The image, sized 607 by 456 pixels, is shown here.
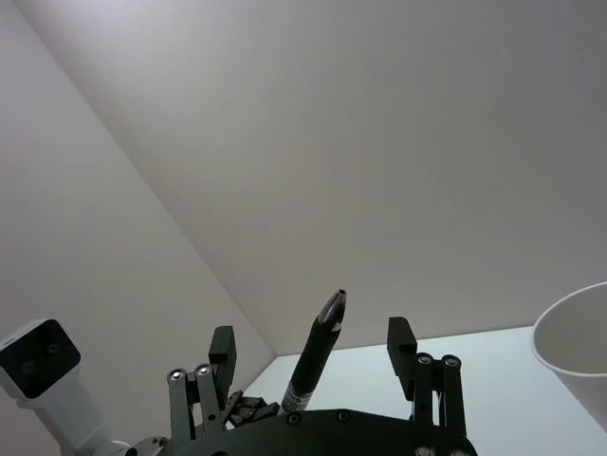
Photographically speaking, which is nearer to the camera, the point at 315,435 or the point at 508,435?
the point at 315,435

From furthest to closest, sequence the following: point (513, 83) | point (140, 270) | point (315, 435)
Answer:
point (140, 270) > point (513, 83) > point (315, 435)

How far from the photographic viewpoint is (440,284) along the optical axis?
0.51 m

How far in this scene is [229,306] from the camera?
85.4 cm

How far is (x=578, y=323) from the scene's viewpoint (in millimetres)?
262

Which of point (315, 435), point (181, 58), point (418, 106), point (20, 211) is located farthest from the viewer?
point (20, 211)

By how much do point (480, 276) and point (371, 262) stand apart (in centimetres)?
15.7

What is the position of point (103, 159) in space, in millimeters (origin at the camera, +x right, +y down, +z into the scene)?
(-411, -144, 772)

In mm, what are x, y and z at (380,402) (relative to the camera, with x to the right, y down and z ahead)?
(110, 242, 516)

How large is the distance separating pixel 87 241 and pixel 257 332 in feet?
1.39

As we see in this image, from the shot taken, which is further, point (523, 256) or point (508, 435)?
point (523, 256)

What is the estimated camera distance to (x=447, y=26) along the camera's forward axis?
0.34 meters

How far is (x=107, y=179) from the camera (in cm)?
76.4

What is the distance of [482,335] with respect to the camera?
490mm

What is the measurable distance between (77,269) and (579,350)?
73.6cm

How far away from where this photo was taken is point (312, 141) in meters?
0.51

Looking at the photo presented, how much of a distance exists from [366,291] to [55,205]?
0.59 m

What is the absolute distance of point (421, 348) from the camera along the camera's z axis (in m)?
0.56

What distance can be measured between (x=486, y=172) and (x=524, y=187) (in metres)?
0.04

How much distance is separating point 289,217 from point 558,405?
419mm

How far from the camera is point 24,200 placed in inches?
25.92

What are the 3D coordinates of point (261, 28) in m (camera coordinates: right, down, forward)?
(-0.049, -0.246, 0.458)

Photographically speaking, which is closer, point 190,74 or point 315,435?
point 315,435
